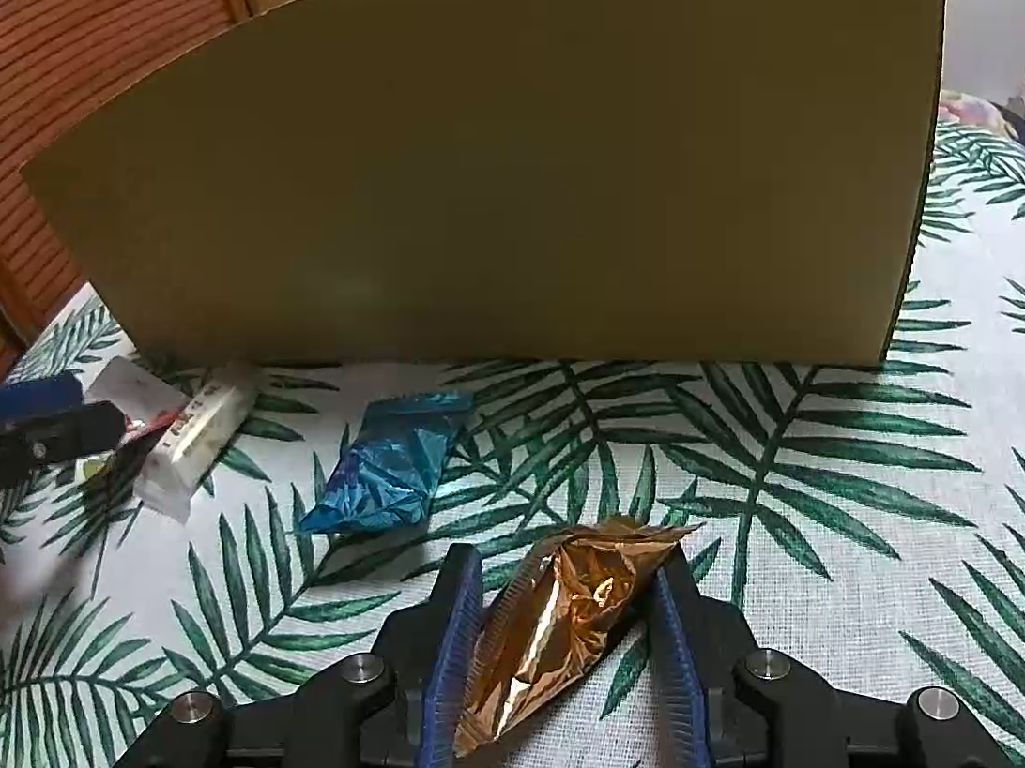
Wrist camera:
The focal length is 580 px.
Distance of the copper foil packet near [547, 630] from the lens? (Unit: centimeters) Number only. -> 10.4
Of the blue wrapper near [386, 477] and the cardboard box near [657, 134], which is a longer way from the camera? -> blue wrapper
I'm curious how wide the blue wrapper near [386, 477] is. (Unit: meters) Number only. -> 0.025
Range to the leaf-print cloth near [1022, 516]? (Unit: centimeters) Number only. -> 11.3
